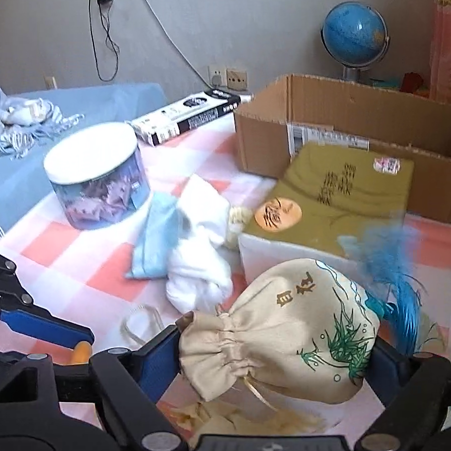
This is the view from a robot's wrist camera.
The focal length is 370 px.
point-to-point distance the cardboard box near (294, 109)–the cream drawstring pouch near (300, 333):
14.8 inches
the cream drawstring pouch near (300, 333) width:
2.6 inches
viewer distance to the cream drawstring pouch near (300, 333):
5.1 inches
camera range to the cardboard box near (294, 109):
17.6 inches
